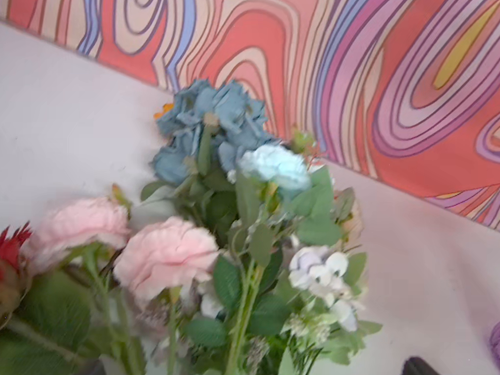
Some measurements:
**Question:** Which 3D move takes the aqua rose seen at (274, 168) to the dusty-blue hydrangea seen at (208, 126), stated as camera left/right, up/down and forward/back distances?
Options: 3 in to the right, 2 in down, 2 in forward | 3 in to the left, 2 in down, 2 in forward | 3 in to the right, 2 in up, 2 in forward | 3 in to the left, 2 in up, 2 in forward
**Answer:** 3 in to the left, 2 in up, 2 in forward

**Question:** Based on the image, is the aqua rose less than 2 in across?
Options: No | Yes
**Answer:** Yes

